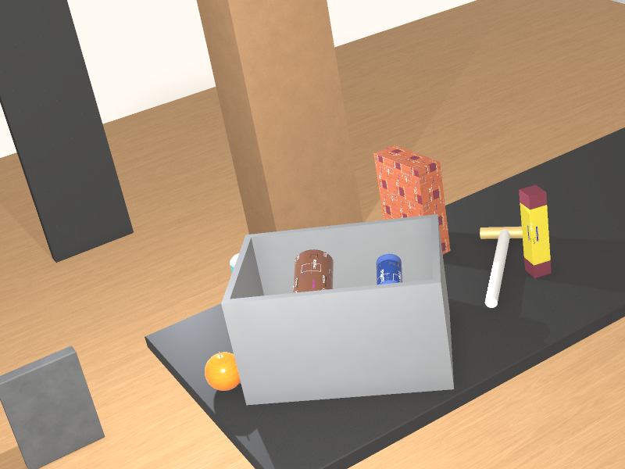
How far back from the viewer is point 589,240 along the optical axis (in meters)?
2.020

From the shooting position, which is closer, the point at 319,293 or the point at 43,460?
the point at 319,293

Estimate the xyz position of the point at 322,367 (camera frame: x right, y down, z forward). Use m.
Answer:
(0.017, 0.237, 1.639)

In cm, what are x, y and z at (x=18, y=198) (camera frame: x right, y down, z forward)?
(-162.5, -20.1, 508.3)

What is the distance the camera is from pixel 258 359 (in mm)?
1645

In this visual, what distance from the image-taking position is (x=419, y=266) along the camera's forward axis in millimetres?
1806

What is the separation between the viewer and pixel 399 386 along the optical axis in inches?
64.59

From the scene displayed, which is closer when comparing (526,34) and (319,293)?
(319,293)

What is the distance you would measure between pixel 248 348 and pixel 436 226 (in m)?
0.417

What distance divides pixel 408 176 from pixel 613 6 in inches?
199.30

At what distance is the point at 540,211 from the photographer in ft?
6.085

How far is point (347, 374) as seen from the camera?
164.0 cm

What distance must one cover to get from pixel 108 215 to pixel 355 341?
2900mm

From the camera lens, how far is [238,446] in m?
1.618

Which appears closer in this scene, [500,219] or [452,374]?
[452,374]

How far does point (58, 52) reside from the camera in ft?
12.977

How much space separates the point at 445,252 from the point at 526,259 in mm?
210
